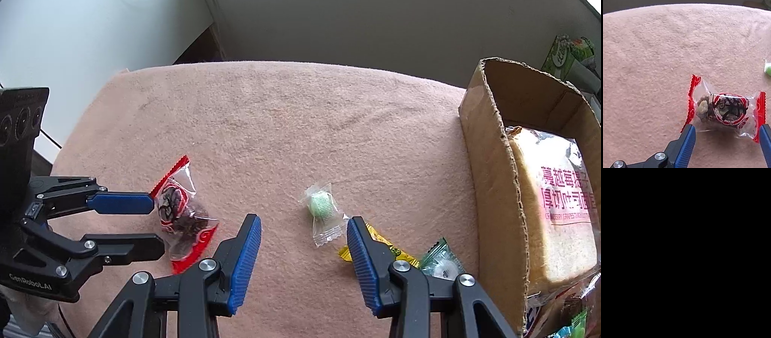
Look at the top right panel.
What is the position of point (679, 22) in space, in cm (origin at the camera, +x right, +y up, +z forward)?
(-1.4, 8.6, 19.9)

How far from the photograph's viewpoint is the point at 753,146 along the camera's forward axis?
13.7 centimetres

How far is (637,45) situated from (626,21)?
51 mm

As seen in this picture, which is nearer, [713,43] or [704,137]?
[704,137]

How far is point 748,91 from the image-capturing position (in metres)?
0.168

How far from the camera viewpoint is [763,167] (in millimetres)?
126

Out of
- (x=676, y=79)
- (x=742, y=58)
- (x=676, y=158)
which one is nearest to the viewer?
(x=676, y=158)

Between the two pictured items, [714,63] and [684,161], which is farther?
[714,63]

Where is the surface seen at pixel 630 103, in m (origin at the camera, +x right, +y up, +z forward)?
(-0.058, -0.019, 0.142)

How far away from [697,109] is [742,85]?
0.236 feet

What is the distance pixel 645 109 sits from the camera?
0.142m

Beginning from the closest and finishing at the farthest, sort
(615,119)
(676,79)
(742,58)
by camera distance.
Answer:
(615,119)
(676,79)
(742,58)

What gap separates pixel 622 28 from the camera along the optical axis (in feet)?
0.592

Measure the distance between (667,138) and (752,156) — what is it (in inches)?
3.54

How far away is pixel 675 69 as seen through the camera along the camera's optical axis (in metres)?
0.166

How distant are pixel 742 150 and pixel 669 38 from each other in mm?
158

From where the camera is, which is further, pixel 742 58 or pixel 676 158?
pixel 742 58

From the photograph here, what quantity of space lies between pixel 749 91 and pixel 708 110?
7.3 centimetres

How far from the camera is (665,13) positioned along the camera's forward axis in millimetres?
204

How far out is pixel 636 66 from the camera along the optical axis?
0.160m

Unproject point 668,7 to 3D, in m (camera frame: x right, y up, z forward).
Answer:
(-0.035, 0.117, 0.211)

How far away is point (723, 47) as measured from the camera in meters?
0.192

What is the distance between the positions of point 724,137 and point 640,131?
0.084 metres
